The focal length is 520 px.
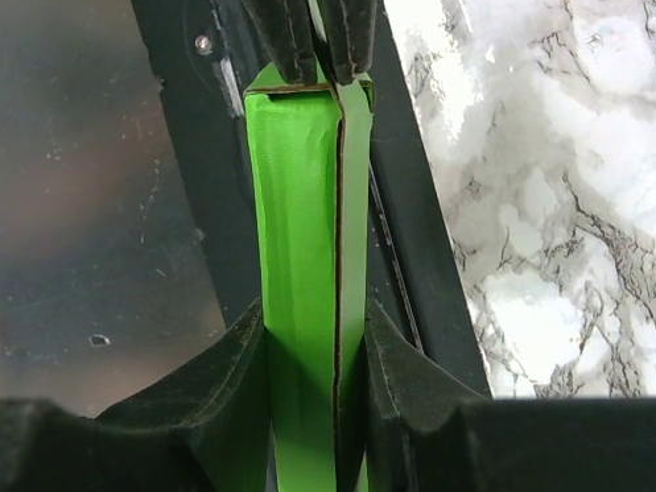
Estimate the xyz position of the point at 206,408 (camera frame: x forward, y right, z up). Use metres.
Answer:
(0.075, -0.017, -0.023)

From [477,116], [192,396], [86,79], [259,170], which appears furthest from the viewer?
[86,79]

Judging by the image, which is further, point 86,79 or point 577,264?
point 86,79

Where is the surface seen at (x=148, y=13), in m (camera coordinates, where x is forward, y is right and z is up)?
(0.334, -0.116, 0.151)

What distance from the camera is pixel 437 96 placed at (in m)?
0.254

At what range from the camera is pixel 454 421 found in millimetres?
38

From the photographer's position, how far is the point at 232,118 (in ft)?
1.030

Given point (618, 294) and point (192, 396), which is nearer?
point (192, 396)

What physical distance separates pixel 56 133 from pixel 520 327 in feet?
1.188

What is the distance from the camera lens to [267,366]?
116mm

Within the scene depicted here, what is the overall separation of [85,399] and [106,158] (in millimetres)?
205

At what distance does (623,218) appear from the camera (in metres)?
0.222

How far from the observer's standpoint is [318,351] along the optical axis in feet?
0.377

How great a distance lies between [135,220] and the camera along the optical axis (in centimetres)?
37.2

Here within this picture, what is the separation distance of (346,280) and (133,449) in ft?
0.229

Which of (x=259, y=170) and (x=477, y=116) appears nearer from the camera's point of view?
(x=259, y=170)

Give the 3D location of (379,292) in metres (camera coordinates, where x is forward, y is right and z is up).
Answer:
(0.289, 0.029, -0.026)

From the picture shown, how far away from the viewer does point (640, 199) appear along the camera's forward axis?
0.715 ft

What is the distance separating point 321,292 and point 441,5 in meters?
0.193

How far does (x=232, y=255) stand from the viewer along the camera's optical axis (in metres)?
0.331

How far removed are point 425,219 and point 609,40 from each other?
0.376ft

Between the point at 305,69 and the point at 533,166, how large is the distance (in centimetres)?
17.9

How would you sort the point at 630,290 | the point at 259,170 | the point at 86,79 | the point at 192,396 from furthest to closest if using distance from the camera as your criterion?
the point at 86,79 > the point at 630,290 > the point at 259,170 > the point at 192,396
